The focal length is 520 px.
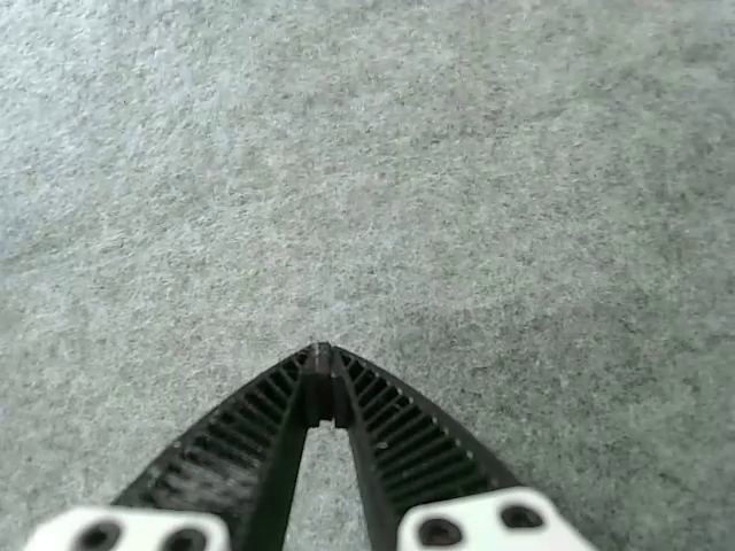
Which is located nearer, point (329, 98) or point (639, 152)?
point (639, 152)

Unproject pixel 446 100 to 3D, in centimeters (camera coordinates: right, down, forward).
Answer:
(3.3, -6.1, 18.9)

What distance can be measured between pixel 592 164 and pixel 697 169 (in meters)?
0.030

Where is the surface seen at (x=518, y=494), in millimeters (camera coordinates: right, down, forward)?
(24, 33, 78)

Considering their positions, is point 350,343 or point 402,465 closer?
point 402,465

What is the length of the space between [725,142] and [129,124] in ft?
0.722

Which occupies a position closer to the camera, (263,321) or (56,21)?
(263,321)

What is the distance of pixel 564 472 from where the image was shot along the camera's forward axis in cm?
14.0

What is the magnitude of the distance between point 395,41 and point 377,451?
16.5 centimetres

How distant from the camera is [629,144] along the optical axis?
16.6 cm

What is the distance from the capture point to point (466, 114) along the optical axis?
18.5 cm

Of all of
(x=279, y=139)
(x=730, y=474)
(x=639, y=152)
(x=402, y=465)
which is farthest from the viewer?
(x=279, y=139)

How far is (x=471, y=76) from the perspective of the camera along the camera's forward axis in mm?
190

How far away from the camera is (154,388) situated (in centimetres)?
17.8

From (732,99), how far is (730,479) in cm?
11.3

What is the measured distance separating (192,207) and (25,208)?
0.081 metres

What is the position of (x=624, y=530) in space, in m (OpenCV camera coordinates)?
(0.068, 0.066, 0.133)

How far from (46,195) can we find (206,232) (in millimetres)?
82

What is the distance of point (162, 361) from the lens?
18.1cm

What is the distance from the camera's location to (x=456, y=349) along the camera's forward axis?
158 mm

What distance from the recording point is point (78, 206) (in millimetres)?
216

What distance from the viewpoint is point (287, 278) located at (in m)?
0.180

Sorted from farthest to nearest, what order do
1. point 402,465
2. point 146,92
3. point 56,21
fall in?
point 56,21
point 146,92
point 402,465
